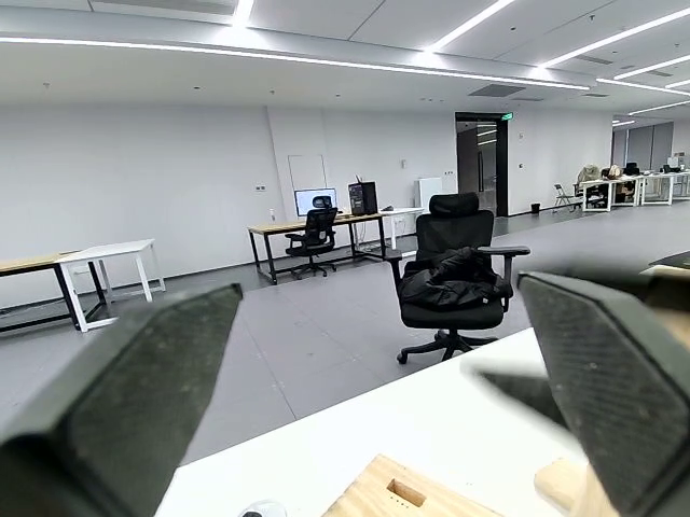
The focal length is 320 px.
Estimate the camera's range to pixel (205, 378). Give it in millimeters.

74

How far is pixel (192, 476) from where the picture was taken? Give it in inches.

14.4

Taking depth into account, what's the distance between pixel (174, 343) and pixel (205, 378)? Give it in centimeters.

1.4

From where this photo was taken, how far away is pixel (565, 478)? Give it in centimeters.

31.3

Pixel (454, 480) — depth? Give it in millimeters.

333

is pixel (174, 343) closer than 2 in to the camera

no

